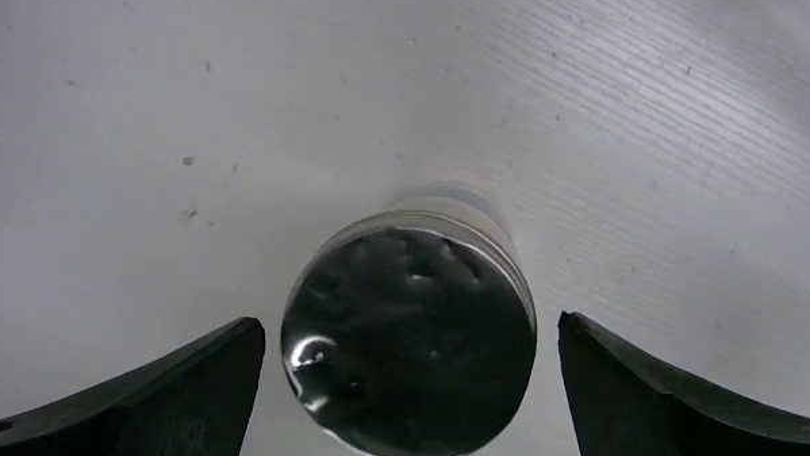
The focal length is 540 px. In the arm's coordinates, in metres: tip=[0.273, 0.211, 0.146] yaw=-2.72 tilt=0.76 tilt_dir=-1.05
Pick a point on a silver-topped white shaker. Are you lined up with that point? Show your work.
Silver-topped white shaker: pixel (399, 364)
Where the gripper would land if it went straight down: (409, 326)
Gap right in the picture ≈ -0.001 m
Gap up in the picture ≈ -0.006 m
Picture right, in the arm's axes = (cos(yaw), sin(yaw)) = (cos(-2.72), sin(-2.72)) = (-0.912, -0.409)
Picture up, in the arm's axes = (-sin(yaw), cos(yaw)) = (0.409, -0.912)
Move = gap right × picture right + gap up × picture up = -0.001 × (-0.912, -0.409) + (-0.006) × (0.409, -0.912) = (-0.002, 0.006) m
Target = tip + move = (0.273, 0.211) + (-0.002, 0.006) = (0.271, 0.217) m
Distance to move = √((-0.002)² + 0.006²) = 0.006 m
Lined up (within 0.02 m)? 0.006 < 0.02, so yes
